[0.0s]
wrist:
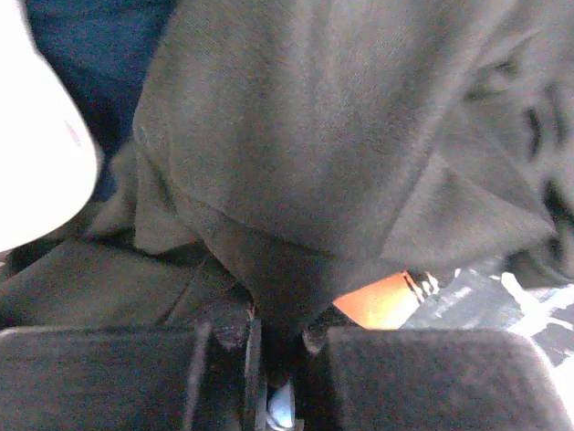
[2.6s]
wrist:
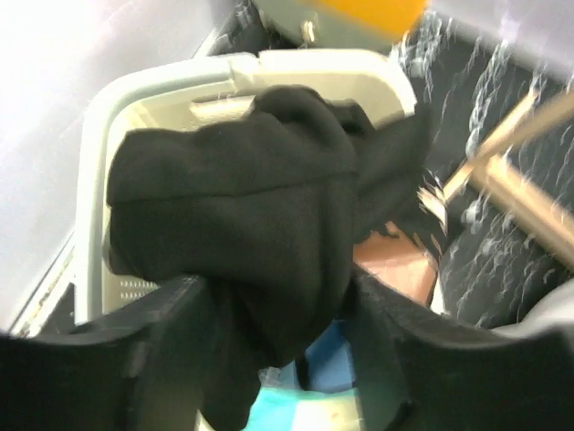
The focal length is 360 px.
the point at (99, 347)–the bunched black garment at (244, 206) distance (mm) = 72
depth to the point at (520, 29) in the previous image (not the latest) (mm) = 125
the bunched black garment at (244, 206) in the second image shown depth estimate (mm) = 120
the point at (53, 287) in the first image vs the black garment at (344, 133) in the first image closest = black garment at (344, 133) in the first image
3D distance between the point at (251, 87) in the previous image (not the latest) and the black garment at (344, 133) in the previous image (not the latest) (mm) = 25
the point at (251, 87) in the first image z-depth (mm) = 85
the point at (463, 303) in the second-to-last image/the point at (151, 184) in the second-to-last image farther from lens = point at (463, 303) in the second-to-last image
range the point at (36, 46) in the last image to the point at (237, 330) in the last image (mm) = 323
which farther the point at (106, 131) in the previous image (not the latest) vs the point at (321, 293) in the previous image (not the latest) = point at (106, 131) in the previous image (not the latest)
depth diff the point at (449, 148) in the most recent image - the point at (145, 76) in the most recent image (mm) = 193
